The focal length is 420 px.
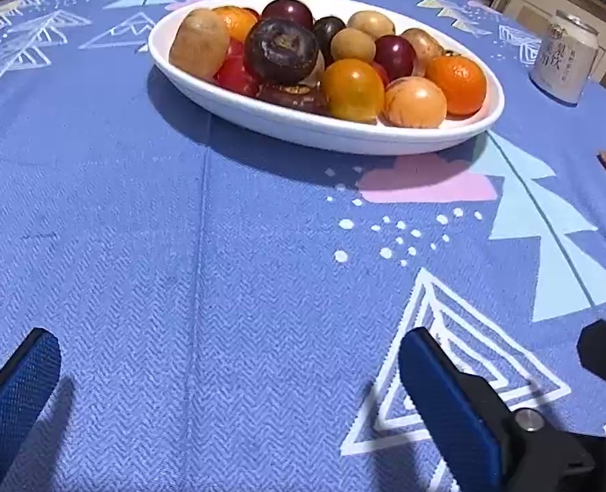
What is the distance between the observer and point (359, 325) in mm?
161

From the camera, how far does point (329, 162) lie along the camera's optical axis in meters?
0.23

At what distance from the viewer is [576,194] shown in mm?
248

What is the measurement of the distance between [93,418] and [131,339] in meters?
0.03

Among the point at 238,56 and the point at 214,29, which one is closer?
the point at 214,29

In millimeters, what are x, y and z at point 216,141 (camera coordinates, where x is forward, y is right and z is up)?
(224, -48, 59)

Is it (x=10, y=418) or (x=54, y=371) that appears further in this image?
(x=54, y=371)

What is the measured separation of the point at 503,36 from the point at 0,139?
0.59 metres

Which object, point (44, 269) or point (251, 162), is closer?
point (44, 269)

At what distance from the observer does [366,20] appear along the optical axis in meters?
0.31

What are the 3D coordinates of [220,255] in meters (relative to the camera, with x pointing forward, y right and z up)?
(0.172, -0.035, -0.004)

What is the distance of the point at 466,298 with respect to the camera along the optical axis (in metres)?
0.18

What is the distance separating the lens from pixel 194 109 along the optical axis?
0.24 m

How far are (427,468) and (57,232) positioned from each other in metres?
0.18

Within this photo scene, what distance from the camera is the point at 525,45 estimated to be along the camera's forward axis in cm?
46.5

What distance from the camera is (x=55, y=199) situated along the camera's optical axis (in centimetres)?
17.7

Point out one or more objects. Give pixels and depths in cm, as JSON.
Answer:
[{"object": "dark mangosteen", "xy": [280, 50], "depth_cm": 20.3}, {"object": "white oval bowl", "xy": [370, 141], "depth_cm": 19.1}, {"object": "orange", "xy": [456, 84], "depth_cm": 24.5}]

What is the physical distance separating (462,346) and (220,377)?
0.10 meters
